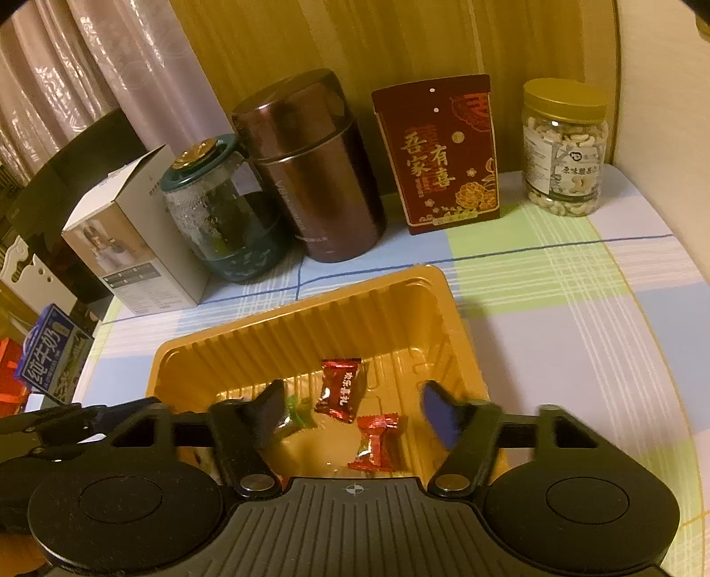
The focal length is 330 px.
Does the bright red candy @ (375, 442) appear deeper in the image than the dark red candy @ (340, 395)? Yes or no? no
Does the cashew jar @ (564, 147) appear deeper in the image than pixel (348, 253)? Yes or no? no
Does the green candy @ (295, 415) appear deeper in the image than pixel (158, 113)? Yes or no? no
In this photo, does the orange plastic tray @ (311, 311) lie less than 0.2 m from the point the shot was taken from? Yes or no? no
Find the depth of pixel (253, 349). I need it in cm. 28.1 cm
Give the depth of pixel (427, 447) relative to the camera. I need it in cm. 22.8 cm
